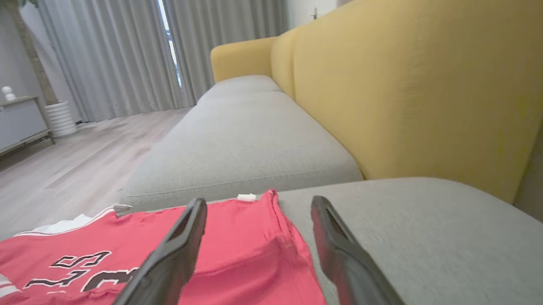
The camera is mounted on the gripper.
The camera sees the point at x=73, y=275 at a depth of 242 millimeters.
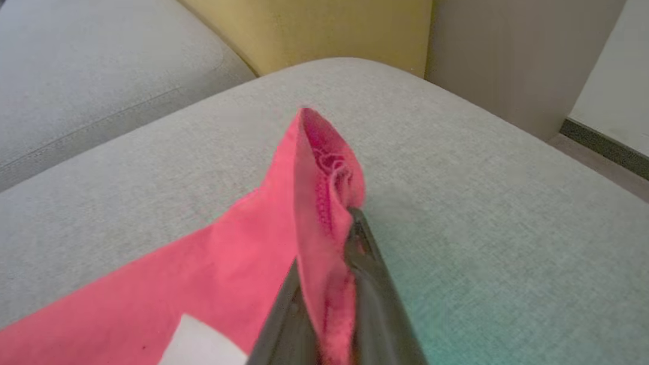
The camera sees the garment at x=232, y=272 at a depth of 137 millimeters.
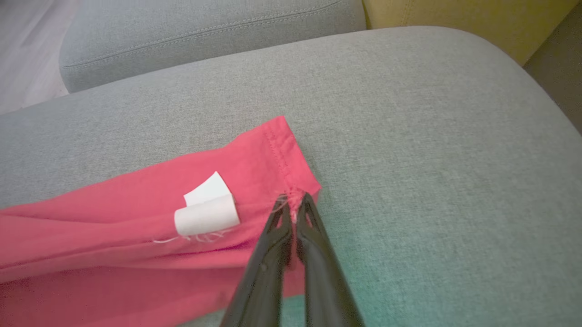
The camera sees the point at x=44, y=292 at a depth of 131 millimeters.
